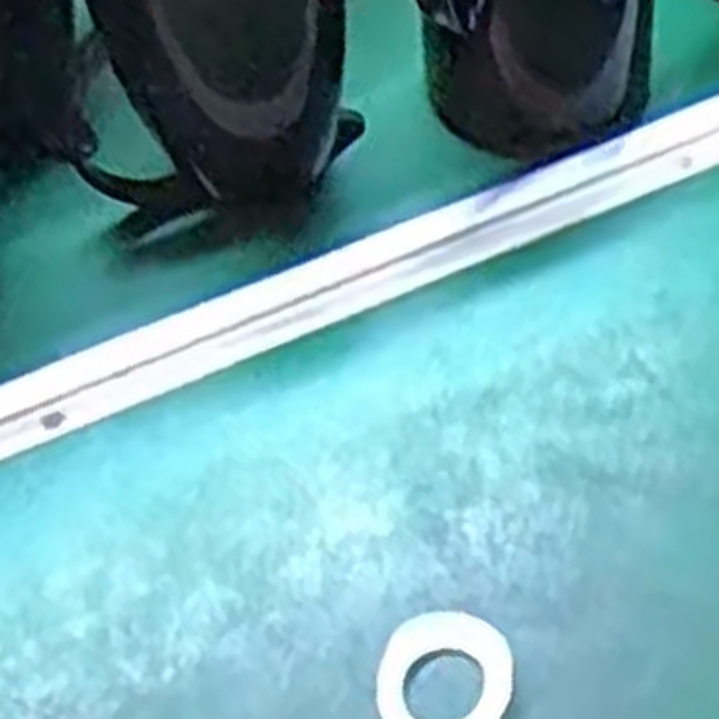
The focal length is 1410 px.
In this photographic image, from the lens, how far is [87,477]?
26.76 inches

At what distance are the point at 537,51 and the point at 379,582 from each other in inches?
12.30

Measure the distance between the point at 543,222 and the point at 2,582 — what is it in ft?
1.110

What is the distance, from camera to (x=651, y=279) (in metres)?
0.721

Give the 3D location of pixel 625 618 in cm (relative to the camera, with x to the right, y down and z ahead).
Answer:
(11.6, 11.3, 60.5)

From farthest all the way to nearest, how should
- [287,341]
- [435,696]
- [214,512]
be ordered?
[287,341] → [214,512] → [435,696]

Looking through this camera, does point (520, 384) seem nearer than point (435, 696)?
No

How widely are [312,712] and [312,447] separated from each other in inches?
5.19

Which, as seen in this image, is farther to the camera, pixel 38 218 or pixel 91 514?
pixel 38 218

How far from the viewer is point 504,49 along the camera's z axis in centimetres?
76.6

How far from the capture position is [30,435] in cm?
70.2

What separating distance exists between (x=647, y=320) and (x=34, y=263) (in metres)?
0.337

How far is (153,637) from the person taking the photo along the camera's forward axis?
621 mm

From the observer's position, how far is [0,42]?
2.493 ft

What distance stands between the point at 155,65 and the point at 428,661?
13.12 inches

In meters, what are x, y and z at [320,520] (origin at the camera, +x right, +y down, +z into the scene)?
(-0.018, 0.075, 0.650)

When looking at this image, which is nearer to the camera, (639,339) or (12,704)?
(12,704)

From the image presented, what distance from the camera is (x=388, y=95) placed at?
84.6 cm

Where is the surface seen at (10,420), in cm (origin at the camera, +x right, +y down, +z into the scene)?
(-17.4, 3.1, 70.8)

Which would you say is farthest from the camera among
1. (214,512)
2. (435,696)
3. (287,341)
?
(287,341)

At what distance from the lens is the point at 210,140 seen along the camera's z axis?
0.749 meters

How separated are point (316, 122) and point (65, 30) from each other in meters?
0.146

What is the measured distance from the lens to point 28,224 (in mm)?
786
